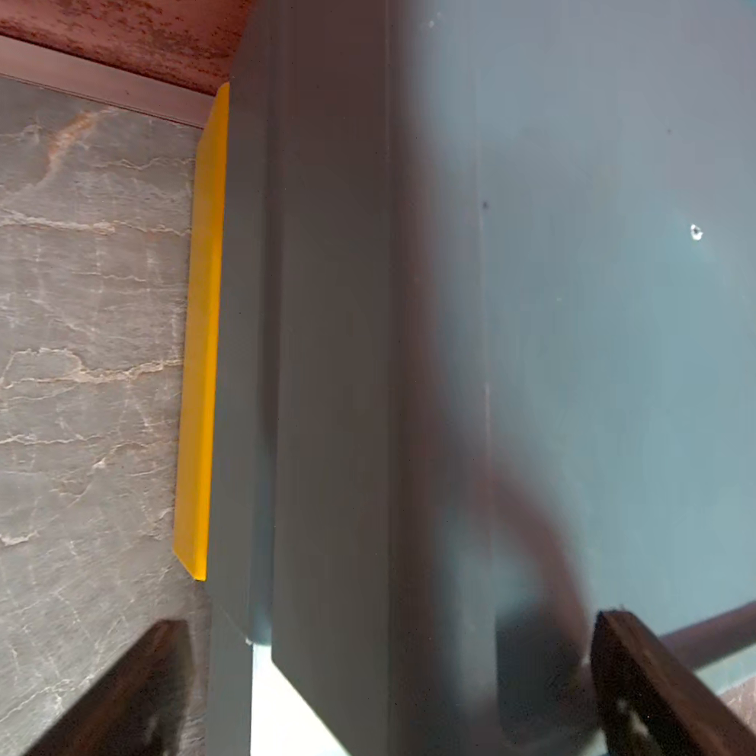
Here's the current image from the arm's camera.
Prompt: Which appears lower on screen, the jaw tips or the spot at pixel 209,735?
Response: the spot at pixel 209,735

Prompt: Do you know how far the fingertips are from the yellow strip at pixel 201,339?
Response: 16.9 centimeters

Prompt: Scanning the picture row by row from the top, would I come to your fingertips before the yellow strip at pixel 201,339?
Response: no

